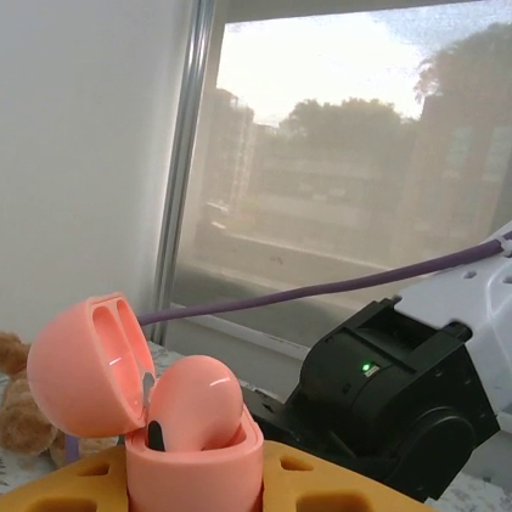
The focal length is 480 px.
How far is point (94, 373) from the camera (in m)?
0.065
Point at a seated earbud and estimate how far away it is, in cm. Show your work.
Position in the image: (195, 410)
Endpoints: (150, 403), (243, 403)
Span in the image = 243 - 150 = 93 px
True span: about 1.4 cm
Distance from the camera = focal length * true span / span in the image = 480 * 1.4 / 93 = 7.2 cm
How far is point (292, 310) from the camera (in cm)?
93.0
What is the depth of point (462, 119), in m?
0.729
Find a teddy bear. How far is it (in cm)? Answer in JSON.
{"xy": [24, 431], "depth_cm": 46.2}
